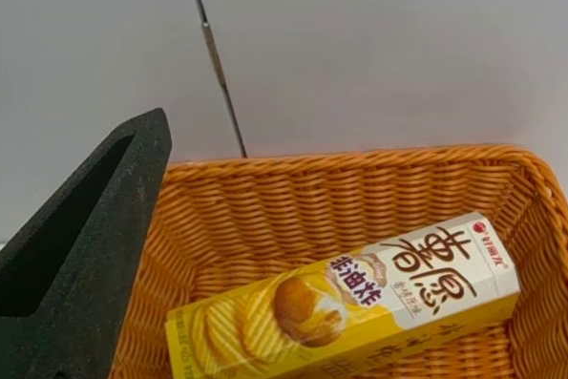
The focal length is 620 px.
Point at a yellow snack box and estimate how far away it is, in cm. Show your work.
Pixel: (381, 302)
Endpoints: (173, 373), (510, 261)
Apparent span = sqrt((510 - 173)^2 + (373 - 261)^2) = 355 px
Physical span ≈ 21.4 cm
Depth = focal length * physical span / apparent span = 620 * 21.4 / 355 = 37.4 cm
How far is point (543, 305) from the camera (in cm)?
39.0
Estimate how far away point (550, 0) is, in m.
0.353
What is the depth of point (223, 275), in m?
0.471
